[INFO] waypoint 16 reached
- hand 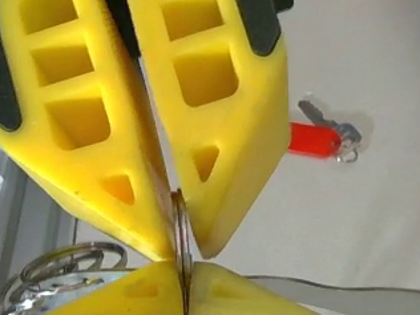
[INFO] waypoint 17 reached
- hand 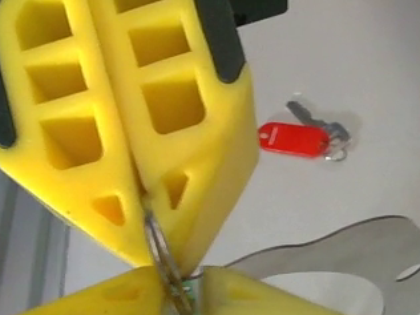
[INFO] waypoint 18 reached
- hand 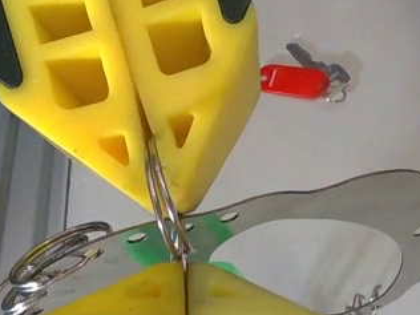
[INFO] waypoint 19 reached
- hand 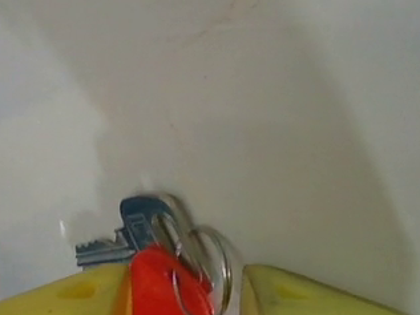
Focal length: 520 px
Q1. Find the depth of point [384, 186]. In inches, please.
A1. around 2.8 inches

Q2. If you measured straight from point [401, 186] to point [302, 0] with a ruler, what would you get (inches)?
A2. around 1.1 inches

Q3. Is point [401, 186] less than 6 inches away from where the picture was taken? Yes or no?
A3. yes

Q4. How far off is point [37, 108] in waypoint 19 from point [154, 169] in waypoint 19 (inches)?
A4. around 1.7 inches

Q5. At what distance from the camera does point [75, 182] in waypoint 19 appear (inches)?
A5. around 5.1 inches

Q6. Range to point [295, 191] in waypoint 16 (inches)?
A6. around 12.8 inches

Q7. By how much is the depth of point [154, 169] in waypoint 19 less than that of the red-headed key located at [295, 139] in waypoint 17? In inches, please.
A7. 9.3 inches

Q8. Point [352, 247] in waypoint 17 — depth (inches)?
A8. around 11.7 inches

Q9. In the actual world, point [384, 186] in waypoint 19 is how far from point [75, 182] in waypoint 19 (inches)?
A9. around 3.2 inches

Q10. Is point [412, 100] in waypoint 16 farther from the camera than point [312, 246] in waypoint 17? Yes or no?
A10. yes

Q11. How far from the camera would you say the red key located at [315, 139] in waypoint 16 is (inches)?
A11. around 13.3 inches

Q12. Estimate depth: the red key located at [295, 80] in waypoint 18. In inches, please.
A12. around 13.3 inches

